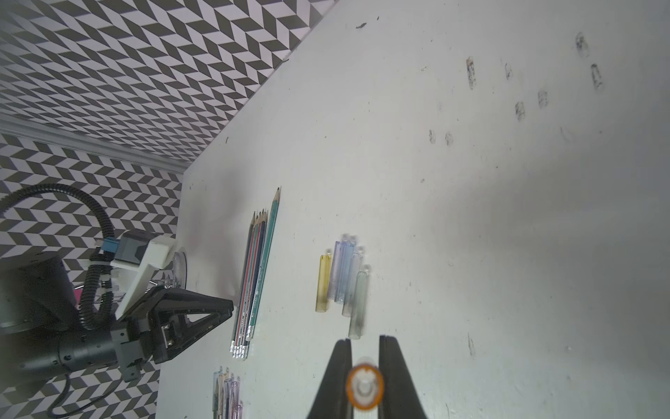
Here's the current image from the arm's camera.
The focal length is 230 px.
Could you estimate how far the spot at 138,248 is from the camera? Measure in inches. 10.2 in.
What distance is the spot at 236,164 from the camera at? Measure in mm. 418 mm.
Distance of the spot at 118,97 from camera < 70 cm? Yes.
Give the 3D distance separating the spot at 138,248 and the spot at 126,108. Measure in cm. 38.5 cm.
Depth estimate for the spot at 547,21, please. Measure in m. 0.131 m.
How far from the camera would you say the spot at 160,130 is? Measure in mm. 539 mm.
